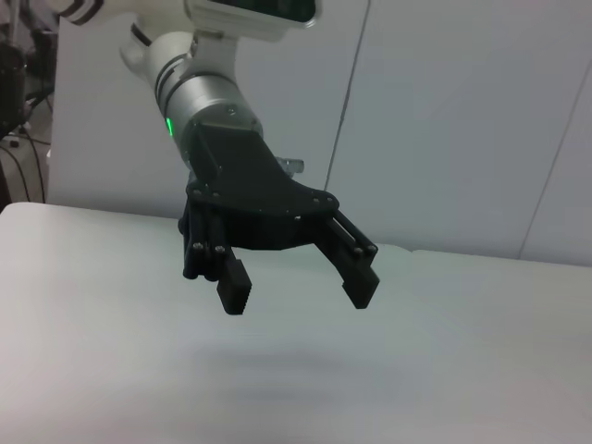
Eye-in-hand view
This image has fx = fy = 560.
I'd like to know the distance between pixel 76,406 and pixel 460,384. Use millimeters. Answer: roughly 340mm
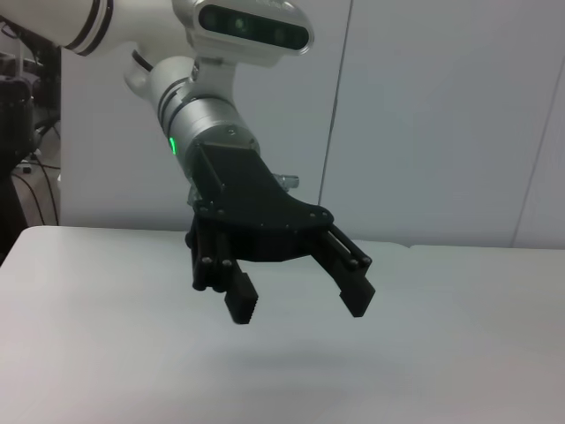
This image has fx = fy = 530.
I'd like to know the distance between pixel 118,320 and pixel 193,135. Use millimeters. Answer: roughly 270mm
